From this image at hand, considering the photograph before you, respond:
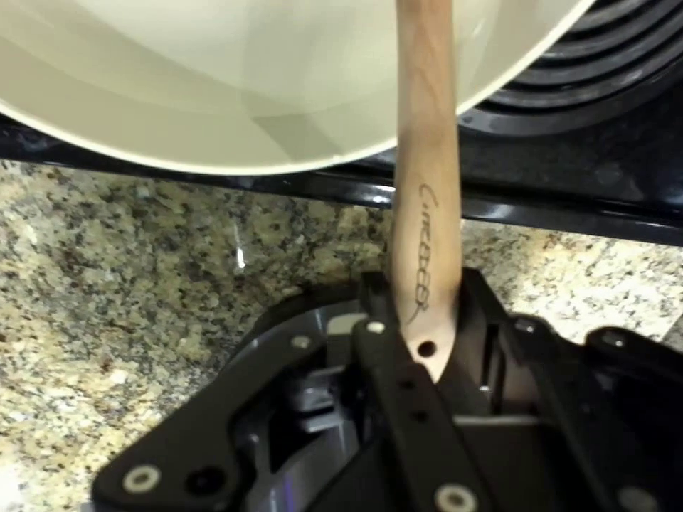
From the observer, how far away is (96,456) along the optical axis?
18.31 inches

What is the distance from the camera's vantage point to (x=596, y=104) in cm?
27.1

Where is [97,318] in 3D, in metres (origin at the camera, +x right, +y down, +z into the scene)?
(-0.177, 0.045, 0.375)

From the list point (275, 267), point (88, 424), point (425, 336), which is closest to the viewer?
point (425, 336)

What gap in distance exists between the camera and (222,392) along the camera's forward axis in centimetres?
10.2

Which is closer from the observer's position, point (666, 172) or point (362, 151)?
point (362, 151)

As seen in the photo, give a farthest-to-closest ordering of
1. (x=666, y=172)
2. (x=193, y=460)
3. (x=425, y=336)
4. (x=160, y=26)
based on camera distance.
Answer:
1. (x=666, y=172)
2. (x=160, y=26)
3. (x=425, y=336)
4. (x=193, y=460)

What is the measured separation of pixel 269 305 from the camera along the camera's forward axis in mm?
394

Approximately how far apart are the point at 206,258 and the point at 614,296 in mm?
338

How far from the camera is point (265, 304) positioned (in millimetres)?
393

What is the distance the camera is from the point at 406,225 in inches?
6.41

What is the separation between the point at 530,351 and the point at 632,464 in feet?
0.14

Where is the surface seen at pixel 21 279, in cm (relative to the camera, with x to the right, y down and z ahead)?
(-21.5, 1.6, 34.6)

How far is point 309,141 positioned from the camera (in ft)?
0.73

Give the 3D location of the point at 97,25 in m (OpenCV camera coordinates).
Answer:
(-0.095, -0.090, 0.201)

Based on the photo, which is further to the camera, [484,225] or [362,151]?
[484,225]

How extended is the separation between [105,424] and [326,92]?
1.184 ft

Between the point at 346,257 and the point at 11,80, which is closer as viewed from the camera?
the point at 11,80

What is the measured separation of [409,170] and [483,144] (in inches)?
5.26

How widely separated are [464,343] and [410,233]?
3.7cm

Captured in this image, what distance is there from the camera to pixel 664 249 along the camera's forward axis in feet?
1.39

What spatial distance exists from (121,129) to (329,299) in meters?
0.19

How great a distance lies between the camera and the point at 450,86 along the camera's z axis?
0.17 m
